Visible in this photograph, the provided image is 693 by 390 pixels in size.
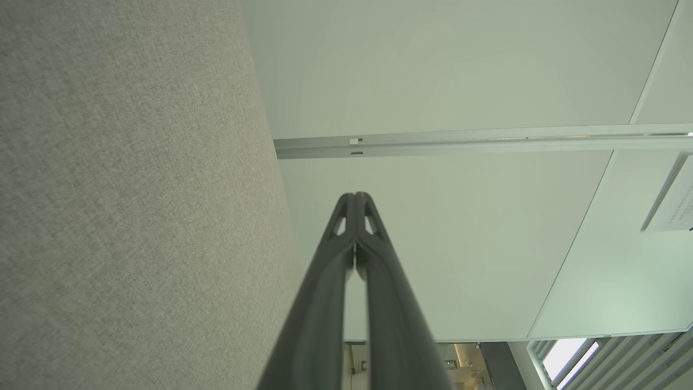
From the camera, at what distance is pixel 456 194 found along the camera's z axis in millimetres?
873

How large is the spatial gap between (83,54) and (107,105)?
27 mm

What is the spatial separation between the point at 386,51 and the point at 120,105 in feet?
1.970

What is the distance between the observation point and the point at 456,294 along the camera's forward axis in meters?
1.150

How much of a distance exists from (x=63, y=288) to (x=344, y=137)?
67.1cm

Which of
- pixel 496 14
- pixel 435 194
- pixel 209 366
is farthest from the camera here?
pixel 435 194

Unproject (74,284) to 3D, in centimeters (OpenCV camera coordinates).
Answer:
(-13.9, 5.0, 12.4)

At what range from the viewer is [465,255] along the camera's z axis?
102.5cm

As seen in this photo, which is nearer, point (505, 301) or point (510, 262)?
point (510, 262)

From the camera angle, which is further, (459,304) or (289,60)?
(459,304)

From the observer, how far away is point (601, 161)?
0.820 meters

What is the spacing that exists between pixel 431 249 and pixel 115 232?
0.997 m

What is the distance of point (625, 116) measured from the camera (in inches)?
27.89

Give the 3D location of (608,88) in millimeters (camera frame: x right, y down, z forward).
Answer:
(695, -257, 673)

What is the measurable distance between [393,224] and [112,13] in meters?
0.876

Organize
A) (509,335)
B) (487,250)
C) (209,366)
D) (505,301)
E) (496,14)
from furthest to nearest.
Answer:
(509,335), (505,301), (487,250), (496,14), (209,366)

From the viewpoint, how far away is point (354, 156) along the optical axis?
2.603 ft

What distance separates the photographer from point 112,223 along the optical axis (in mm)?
145

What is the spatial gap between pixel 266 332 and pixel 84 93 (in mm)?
326

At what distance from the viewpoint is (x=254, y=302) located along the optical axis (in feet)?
1.030

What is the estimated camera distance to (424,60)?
0.646 metres

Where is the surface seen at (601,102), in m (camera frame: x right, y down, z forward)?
(0.689, -0.224, 0.692)

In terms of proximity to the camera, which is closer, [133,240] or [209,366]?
[133,240]
